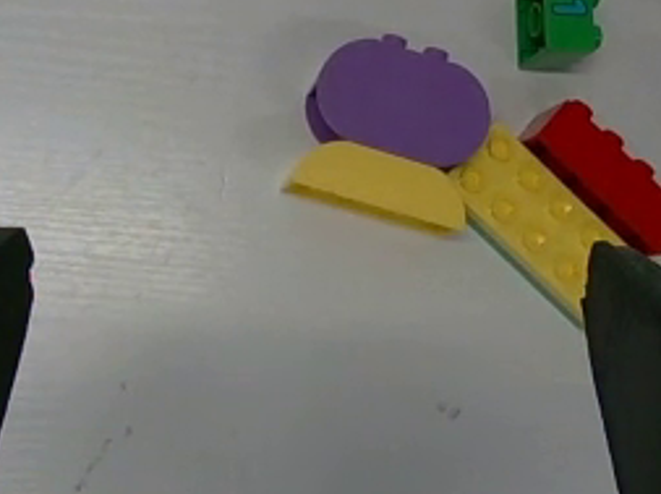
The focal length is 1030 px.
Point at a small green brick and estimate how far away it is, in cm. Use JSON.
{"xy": [560, 32], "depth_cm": 37.7}
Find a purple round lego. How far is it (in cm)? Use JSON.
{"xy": [390, 98], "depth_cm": 36.2}
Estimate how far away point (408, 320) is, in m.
0.382
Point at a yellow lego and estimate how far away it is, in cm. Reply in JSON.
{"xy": [518, 202], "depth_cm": 37.7}
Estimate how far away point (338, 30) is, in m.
0.394
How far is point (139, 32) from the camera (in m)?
0.381
